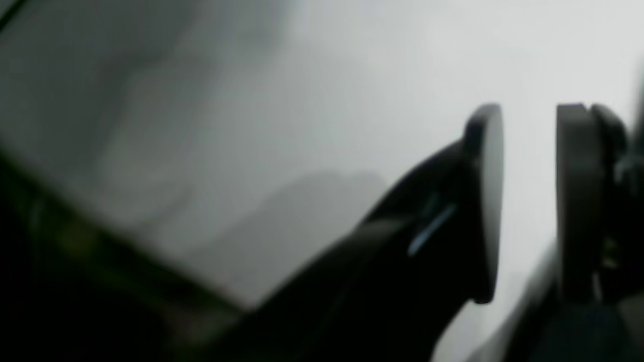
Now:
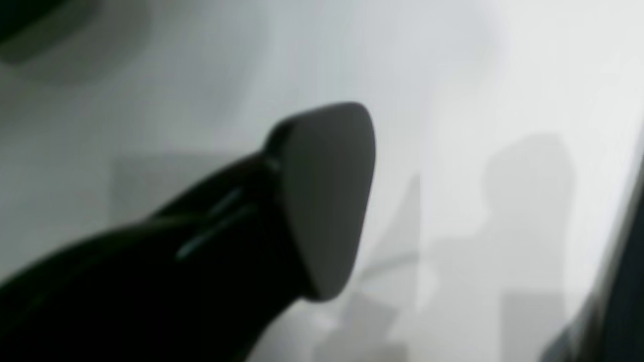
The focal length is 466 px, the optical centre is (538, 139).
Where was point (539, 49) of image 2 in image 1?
out of view
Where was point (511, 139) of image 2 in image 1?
out of view
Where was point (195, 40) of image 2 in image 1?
out of view
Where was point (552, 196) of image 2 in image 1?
out of view
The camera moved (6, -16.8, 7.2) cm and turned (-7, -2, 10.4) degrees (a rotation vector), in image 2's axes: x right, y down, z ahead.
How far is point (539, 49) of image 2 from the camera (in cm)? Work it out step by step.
Match in image 1: out of view, so can't triangulate
Depth ≈ 18.3 cm
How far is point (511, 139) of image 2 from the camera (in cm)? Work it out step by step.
Match in image 1: out of view, so can't triangulate
Depth ≈ 17.9 cm
